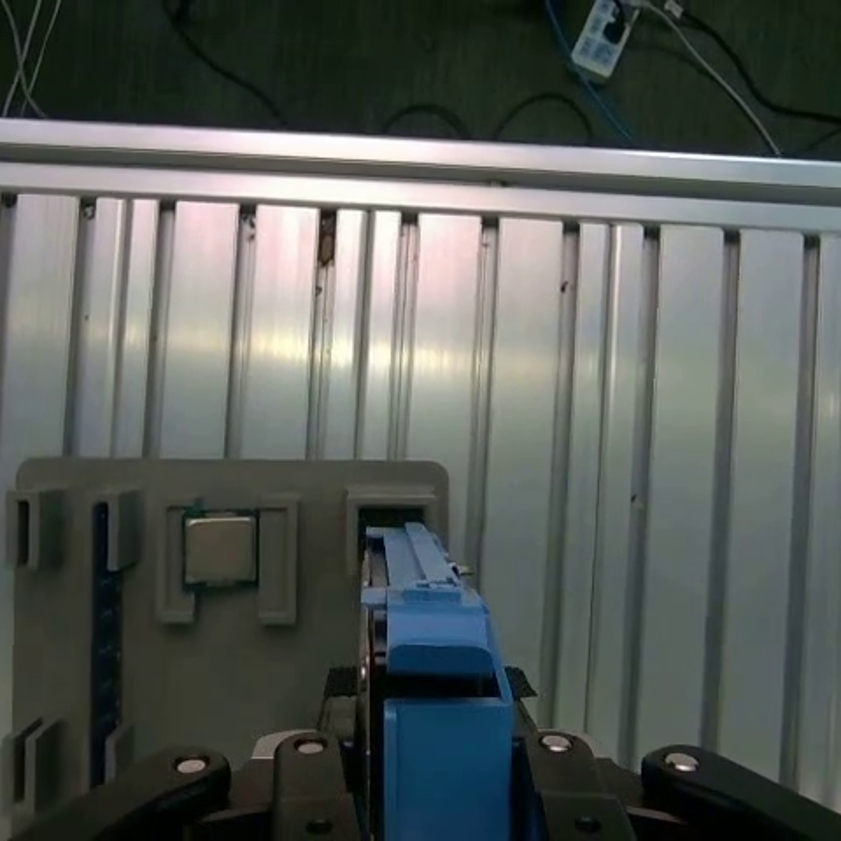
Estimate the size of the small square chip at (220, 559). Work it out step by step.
Real size ≈ 3.3 cm
Edge pixels: (220, 514), (220, 586)
Apparent size = 586 - 514 = 72 px
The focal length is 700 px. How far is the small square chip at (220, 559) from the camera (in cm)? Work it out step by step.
Depth = focal length × real size / apparent size = 700 × 3.3 / 72 = 32.1 cm
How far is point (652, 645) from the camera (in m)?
0.34
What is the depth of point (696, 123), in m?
1.19
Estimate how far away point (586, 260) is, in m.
0.34
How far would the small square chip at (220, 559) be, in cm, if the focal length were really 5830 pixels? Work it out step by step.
Depth = focal length × real size / apparent size = 5830 × 3.3 / 72 = 267.2 cm
